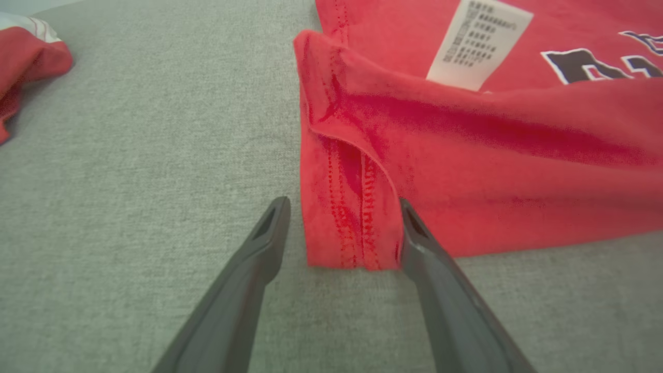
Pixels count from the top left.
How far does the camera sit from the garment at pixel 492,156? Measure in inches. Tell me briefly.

The garment at pixel 492,156 sits 4.6 inches from the camera.

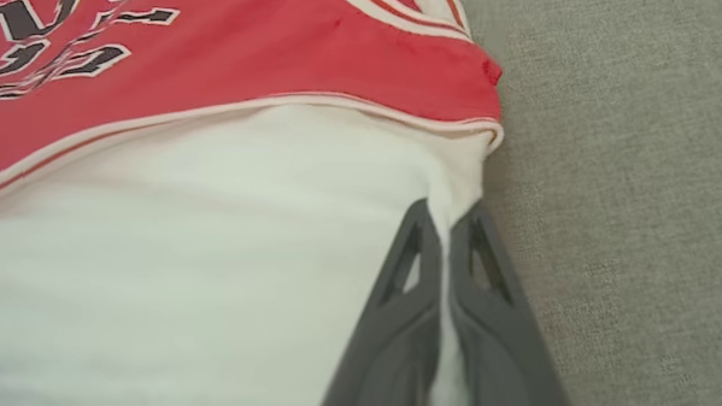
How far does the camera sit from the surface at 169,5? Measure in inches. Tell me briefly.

The surface at 169,5 sits 11.8 inches from the camera.

